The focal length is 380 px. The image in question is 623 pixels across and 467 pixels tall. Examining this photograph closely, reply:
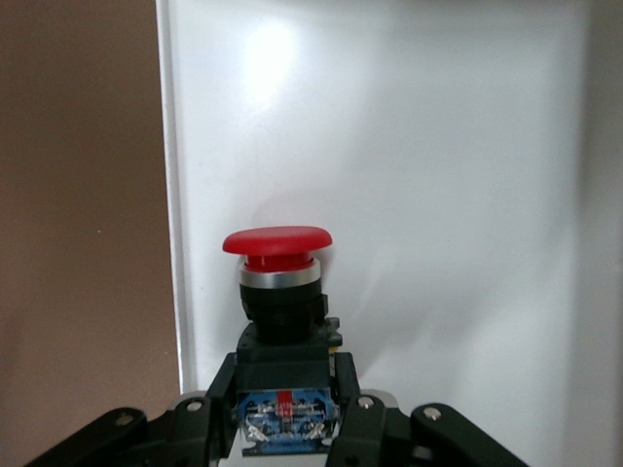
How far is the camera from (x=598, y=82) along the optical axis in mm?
162

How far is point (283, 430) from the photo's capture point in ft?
0.43

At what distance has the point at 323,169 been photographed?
166 millimetres

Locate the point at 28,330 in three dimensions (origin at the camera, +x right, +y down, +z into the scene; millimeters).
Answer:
(-245, 82, 321)

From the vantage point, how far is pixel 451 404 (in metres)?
0.18

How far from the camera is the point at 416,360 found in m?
0.18

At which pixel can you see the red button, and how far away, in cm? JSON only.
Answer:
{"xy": [277, 243], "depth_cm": 13.3}

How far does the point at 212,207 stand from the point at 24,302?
0.26 meters

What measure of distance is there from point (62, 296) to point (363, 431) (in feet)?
1.03

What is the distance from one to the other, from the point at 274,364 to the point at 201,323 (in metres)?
0.06

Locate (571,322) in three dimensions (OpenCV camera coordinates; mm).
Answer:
(123, 42, 178)

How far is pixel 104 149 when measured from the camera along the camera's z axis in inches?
11.84

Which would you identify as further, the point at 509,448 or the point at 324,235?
the point at 509,448

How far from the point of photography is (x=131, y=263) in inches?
12.37

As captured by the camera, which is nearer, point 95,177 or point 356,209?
point 356,209

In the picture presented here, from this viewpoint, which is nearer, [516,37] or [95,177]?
[516,37]

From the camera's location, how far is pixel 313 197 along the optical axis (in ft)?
0.55

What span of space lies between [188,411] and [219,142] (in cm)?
10.7
